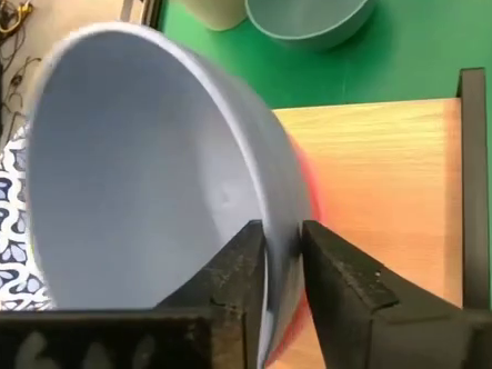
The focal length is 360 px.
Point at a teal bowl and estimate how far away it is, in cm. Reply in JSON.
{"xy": [310, 6], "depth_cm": 43.9}
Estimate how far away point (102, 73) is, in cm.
14.7
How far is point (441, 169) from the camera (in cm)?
21.4
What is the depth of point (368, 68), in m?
0.403
